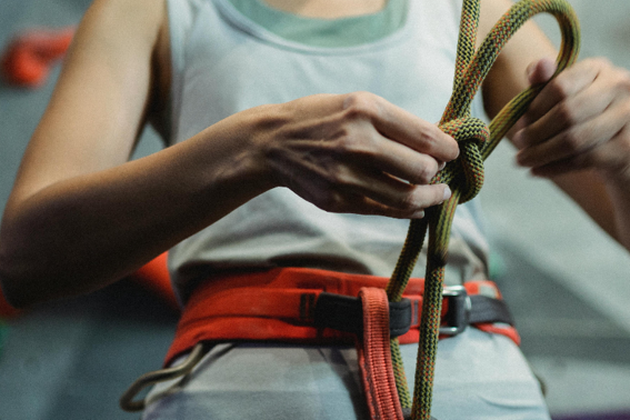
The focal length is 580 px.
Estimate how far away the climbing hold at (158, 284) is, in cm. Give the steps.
Edges: (164, 252), (176, 309)
True size ≈ 10.2 cm
Size in the image = √((176 - 164)² + (309 - 252)²) = 58 px
Depth = focal length × true size / size in the image = 580 × 10.2 / 58 = 102.0 cm
